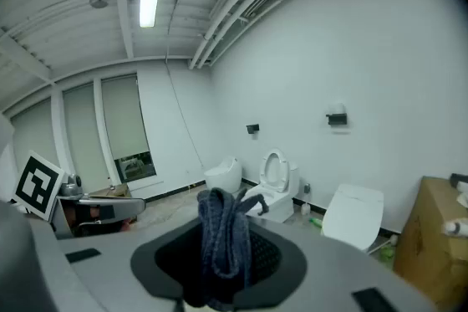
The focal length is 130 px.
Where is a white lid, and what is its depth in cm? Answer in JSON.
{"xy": [273, 166], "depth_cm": 133.1}
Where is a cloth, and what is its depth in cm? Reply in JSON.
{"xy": [226, 247], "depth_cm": 8.0}
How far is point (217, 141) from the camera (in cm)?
278.8
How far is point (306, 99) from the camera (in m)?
1.099
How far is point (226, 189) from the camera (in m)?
2.071
